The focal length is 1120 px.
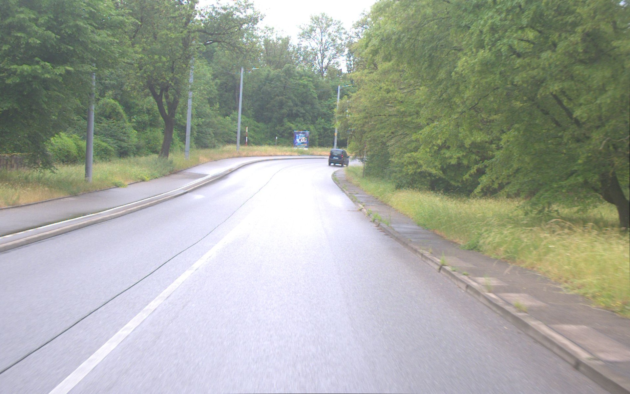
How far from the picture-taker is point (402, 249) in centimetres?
2374

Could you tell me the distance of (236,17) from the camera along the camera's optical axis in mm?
68193

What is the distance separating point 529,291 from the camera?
14370mm

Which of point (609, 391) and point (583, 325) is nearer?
point (609, 391)

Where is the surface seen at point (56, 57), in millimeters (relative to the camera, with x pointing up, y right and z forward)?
(4824, -9202, 40346)

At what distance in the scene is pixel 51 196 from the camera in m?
35.9

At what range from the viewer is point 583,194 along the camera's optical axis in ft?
77.1

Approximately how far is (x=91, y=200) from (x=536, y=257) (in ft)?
67.9

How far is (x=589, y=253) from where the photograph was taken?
15504 millimetres

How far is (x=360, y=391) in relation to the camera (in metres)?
8.15

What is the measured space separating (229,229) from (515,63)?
849 cm

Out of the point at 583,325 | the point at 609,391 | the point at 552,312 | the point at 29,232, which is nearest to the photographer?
the point at 609,391

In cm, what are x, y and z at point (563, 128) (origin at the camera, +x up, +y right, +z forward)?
(157, 613, 2752)

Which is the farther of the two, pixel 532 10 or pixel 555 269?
pixel 532 10

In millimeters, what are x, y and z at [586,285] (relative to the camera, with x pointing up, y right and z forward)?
(-1171, 3499, 14386)

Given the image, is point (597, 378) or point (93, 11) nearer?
point (597, 378)

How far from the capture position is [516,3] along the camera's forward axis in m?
23.9

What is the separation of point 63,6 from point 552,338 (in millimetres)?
32545

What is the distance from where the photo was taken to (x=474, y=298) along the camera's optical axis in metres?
14.4

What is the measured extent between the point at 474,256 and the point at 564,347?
35.5 feet

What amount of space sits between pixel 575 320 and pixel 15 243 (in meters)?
12.2

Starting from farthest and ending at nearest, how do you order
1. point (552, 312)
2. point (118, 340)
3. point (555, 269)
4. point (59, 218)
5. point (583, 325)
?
point (59, 218) > point (555, 269) > point (552, 312) > point (583, 325) > point (118, 340)

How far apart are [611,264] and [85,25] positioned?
93.6 feet
